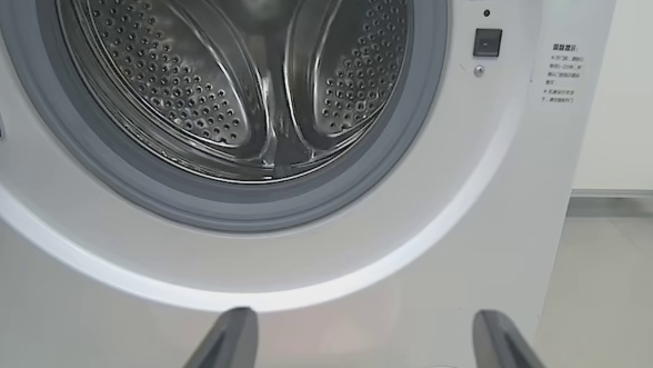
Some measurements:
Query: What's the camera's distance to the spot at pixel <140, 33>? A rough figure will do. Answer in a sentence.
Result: I'd say 75 cm.
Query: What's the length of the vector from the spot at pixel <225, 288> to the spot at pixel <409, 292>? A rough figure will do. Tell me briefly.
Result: About 17 cm.
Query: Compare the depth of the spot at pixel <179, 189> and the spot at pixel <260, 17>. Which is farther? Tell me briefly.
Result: Looks like the spot at pixel <260, 17>.
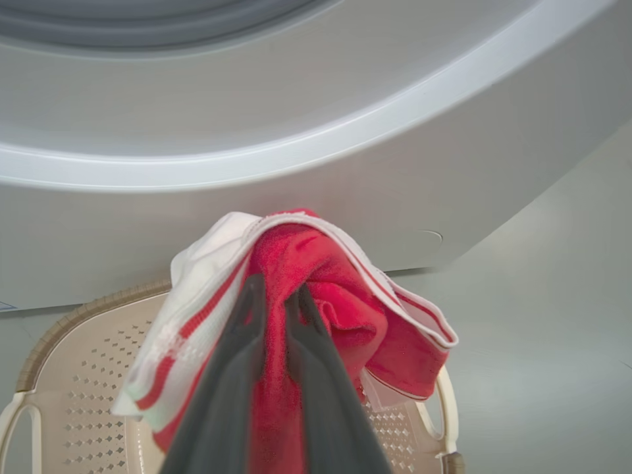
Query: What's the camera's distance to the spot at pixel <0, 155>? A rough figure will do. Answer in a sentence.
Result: I'd say 15 cm.
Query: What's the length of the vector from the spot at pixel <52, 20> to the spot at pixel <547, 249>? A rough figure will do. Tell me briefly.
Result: About 61 cm.
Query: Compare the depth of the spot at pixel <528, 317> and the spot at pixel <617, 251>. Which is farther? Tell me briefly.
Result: Looks like the spot at pixel <617, 251>.
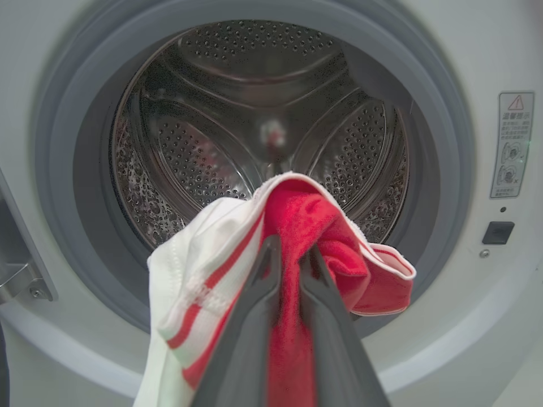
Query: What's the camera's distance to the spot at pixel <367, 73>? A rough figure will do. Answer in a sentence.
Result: I'd say 18 cm.
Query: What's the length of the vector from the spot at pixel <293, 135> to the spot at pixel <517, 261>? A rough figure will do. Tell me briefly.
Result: About 37 cm.
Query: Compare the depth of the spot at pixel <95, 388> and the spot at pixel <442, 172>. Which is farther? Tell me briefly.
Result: Looks like the spot at pixel <95, 388>.
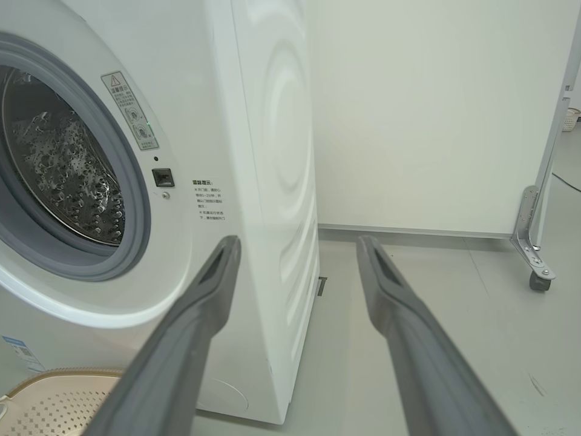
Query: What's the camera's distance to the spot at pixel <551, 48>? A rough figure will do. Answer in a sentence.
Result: I'd say 63 cm.
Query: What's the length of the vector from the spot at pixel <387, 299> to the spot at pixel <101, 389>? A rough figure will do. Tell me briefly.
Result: About 57 cm.
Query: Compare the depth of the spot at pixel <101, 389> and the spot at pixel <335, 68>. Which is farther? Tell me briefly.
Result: Looks like the spot at pixel <335, 68>.
